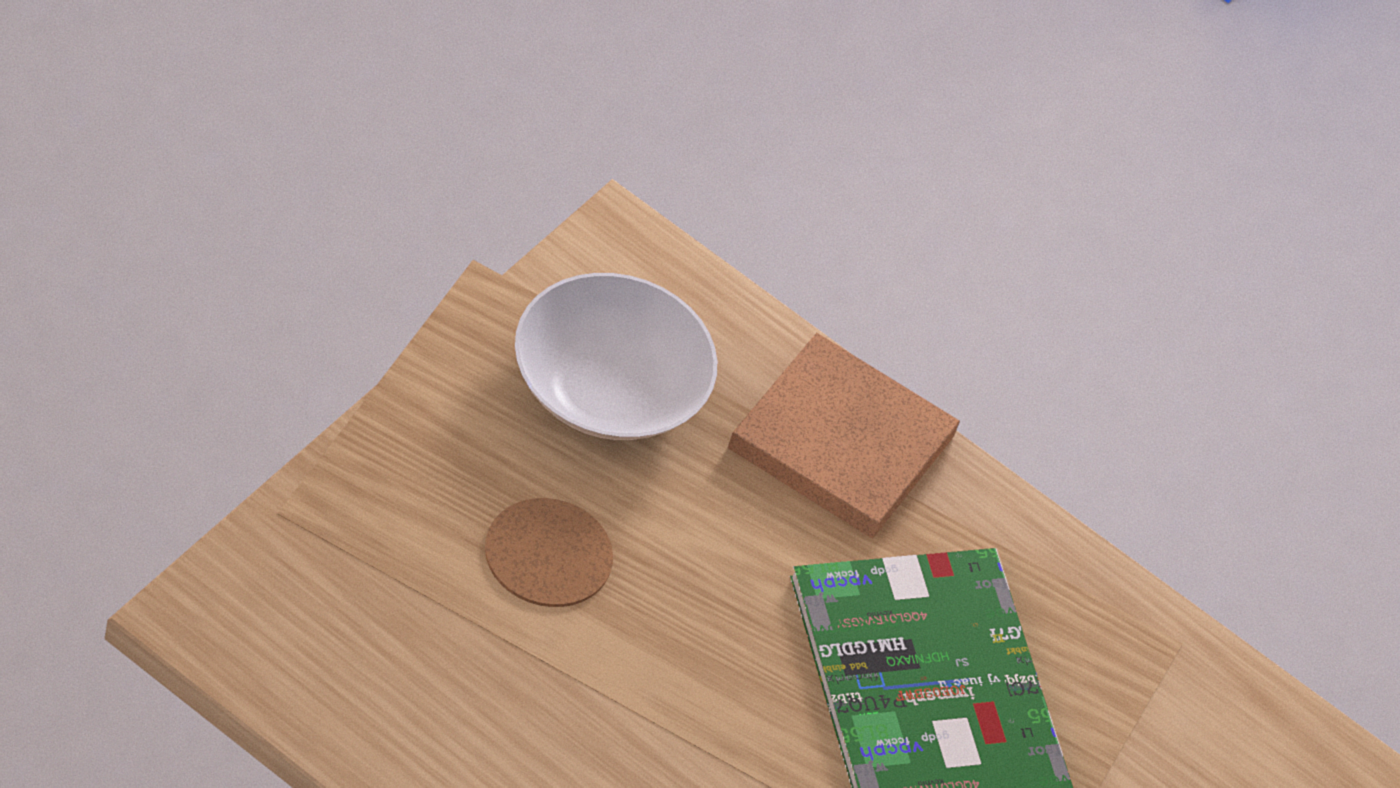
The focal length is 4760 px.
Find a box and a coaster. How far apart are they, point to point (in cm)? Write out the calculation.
Box: pixel (843, 435), depth ≈ 360.1 cm
Coaster: pixel (549, 552), depth ≈ 350.6 cm
Offset across the image ≈ 23.6 cm
Depth offset = 360.1 - 350.6 = 9.5 cm
Distance = sqrt(offset across the image^2 + depth offset^2) = sqrt(23.6^2 + 9.5^2) = 25.4 cm
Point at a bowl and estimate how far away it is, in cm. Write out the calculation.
Position in the image: (615, 356)
Opposite edges: (516, 356), (716, 356)
Size in the image = 716 - 516 = 200 px
True size ≈ 15.2 cm
Depth = focal length * true size / size in the image = 4760 * 15.2 / 200 = 361.8 cm
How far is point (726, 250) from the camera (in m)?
4.890
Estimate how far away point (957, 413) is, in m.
4.818
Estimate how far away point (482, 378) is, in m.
3.596
